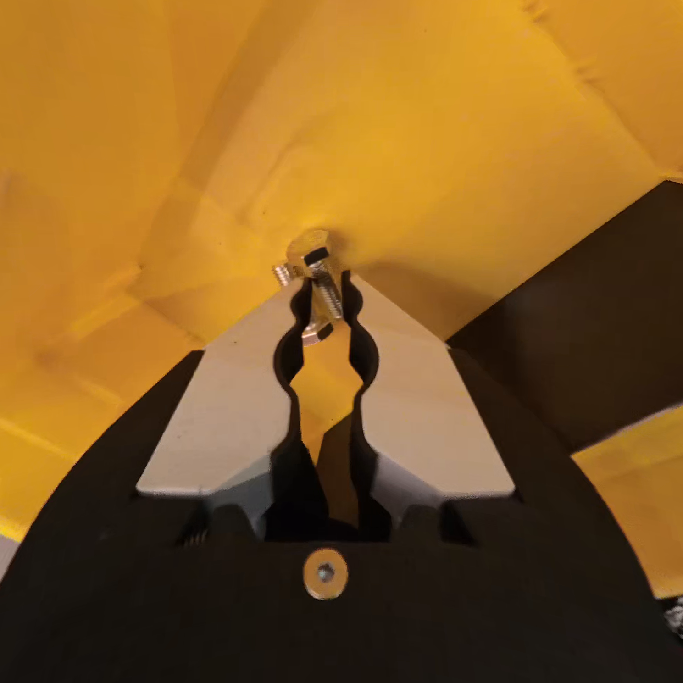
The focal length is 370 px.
I need to know which is nearer the camera, the spot at (x=99, y=448) or the spot at (x=512, y=44). the spot at (x=99, y=448)
Tell me the distance from the viewpoint to the spot at (x=674, y=347). Round it. ~9 centimeters
If I'm looking through this camera, how far away is the yellow bin at (x=221, y=67)? Round it. ~11 centimeters
Could you estimate how far the spot at (x=366, y=348) is from the camera? Round it. ~10 centimeters
The spot at (x=72, y=295) or the spot at (x=52, y=46), which one's closer? the spot at (x=52, y=46)
Under 6.9 centimeters from the camera, the spot at (x=291, y=341)? no
